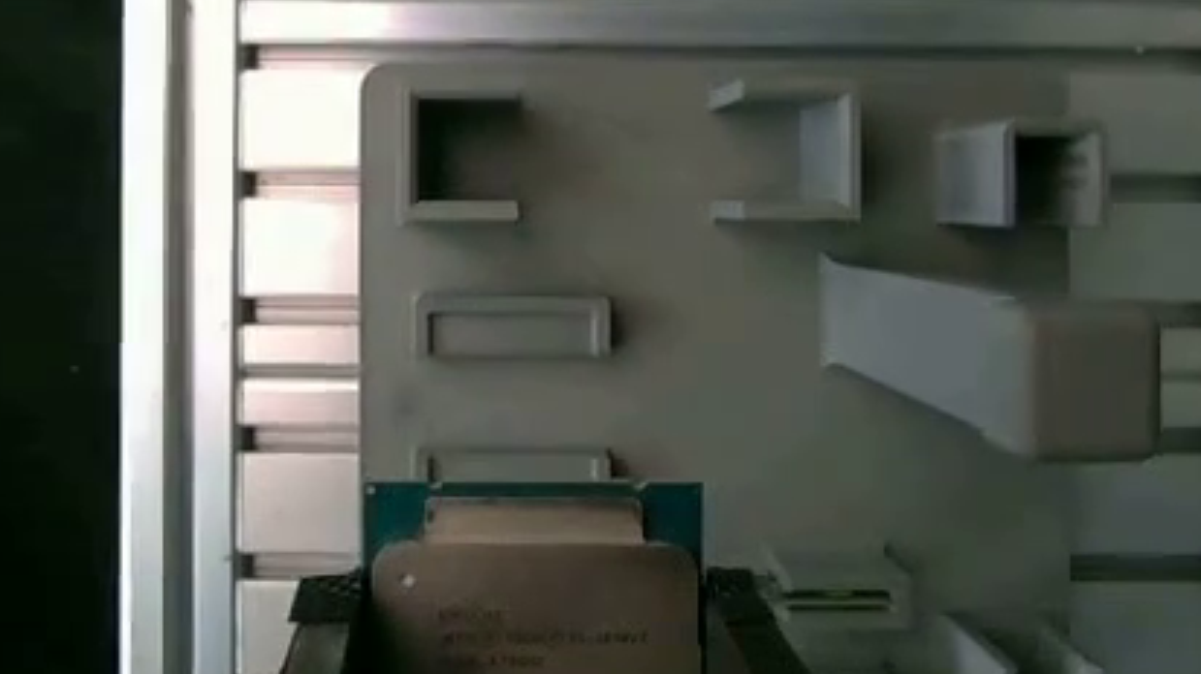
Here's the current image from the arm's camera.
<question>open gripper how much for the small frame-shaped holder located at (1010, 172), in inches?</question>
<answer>Something like 1.8 in.</answer>
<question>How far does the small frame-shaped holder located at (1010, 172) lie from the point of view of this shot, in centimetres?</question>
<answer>31.4 cm from the camera.</answer>
